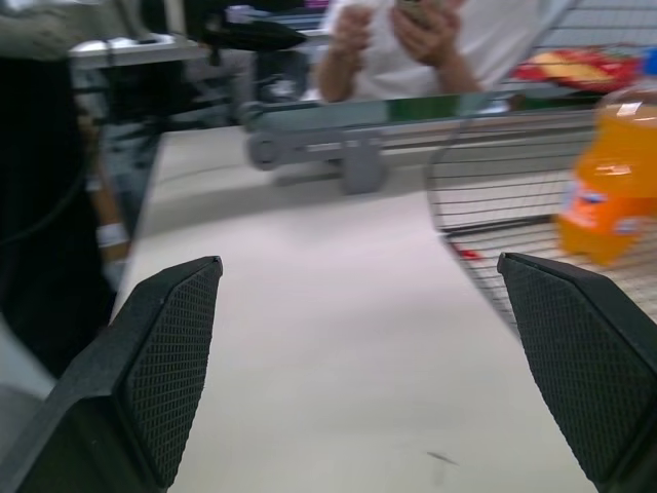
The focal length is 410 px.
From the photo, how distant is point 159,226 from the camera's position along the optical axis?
41.2cm

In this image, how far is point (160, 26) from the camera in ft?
1.123

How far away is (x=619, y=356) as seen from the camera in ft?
0.204

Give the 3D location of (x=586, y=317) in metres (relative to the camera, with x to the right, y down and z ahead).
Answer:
(0.046, 0.012, 0.069)

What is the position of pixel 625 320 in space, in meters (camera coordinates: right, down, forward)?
(0.049, 0.012, 0.064)

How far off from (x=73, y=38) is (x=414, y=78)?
0.669 meters

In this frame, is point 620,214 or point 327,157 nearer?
point 620,214

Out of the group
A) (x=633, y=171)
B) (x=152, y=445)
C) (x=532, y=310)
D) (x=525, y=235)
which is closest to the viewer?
(x=152, y=445)

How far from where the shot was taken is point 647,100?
27.1 centimetres

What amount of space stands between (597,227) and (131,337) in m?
0.348

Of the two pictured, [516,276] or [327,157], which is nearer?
[516,276]

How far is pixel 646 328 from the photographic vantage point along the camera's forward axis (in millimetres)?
63

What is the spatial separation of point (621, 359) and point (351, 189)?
38.1 cm

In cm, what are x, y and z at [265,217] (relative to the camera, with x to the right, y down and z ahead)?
(-5.8, -2.9, 41.6)

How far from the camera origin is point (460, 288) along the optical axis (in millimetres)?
312

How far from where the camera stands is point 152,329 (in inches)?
2.56

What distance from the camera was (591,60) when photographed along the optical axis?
1.656 feet

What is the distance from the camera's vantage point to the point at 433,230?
380 millimetres

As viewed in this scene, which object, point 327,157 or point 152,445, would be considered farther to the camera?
point 327,157

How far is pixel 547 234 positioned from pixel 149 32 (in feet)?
1.311

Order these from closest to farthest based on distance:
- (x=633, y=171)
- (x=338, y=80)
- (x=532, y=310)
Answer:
(x=532, y=310) < (x=633, y=171) < (x=338, y=80)

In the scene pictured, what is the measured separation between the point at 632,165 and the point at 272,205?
0.314m

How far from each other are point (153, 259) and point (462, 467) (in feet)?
0.958
